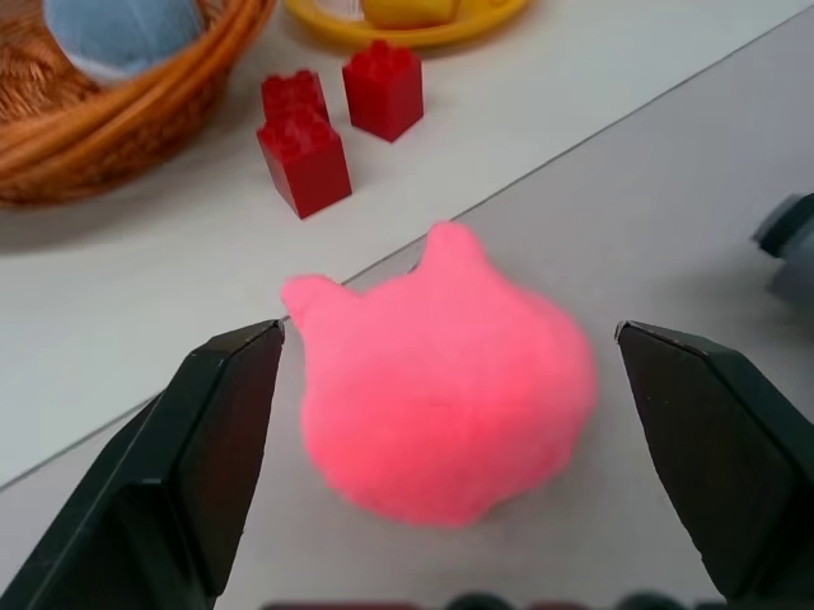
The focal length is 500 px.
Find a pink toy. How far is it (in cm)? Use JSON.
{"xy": [445, 376], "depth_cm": 14.1}
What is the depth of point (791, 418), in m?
0.065
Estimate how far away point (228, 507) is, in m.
0.072
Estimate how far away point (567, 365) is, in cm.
15.2
